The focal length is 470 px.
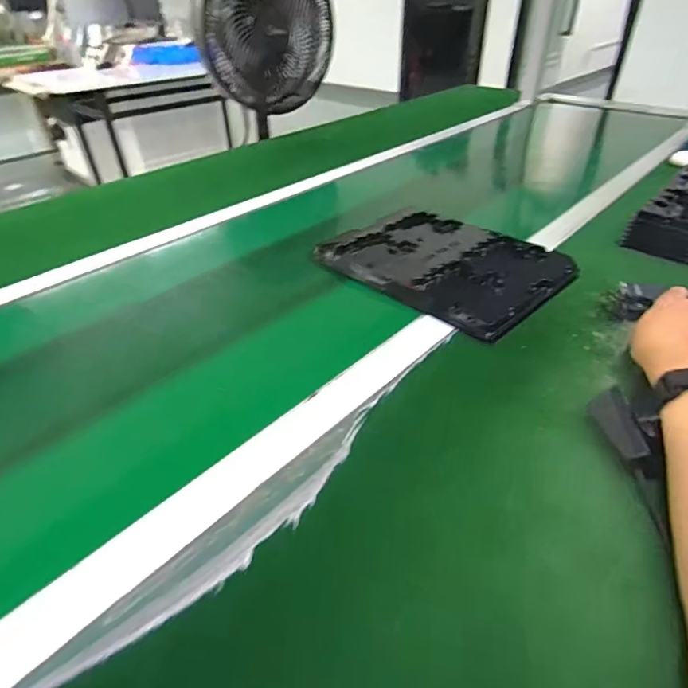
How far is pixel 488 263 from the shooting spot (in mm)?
585

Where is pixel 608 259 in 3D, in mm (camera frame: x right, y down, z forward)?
(339, -108, 597)

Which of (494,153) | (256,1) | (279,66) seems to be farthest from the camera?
(494,153)

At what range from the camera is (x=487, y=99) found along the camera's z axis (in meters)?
1.368

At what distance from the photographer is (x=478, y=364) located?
452 millimetres

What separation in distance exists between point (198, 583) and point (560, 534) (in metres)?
0.243

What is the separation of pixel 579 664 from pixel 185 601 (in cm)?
23.2

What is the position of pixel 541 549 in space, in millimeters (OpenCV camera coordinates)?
(132, 138, 313)

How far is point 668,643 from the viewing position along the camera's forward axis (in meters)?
0.260

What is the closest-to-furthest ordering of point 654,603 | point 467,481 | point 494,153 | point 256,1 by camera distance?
point 654,603 → point 467,481 → point 256,1 → point 494,153

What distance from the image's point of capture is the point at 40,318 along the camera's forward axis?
1.800ft

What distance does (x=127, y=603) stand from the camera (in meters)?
0.292

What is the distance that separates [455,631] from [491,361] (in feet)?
0.810

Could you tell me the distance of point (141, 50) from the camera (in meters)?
2.377

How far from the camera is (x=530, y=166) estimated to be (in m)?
1.453

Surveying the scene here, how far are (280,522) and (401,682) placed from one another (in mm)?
120

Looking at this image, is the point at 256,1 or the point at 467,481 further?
the point at 256,1

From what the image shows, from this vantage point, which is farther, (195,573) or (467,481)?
(467,481)

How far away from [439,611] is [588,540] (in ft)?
0.377

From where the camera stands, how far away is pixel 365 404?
418 millimetres

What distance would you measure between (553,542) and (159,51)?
277.5 cm

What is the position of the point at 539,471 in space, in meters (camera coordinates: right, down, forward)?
(0.149, 0.097, 0.356)

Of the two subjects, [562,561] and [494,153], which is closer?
[562,561]
